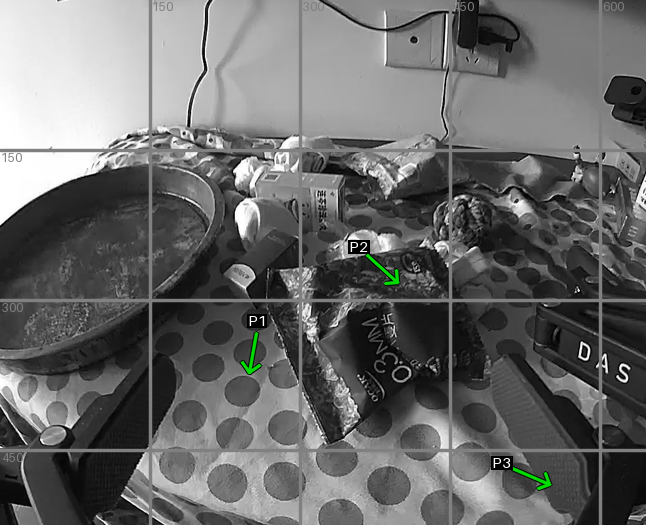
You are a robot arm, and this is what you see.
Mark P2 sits 259 millimetres from the camera.
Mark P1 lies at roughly 264 millimetres from the camera.
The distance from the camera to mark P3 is 68 millimetres.
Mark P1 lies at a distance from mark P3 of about 224 millimetres.
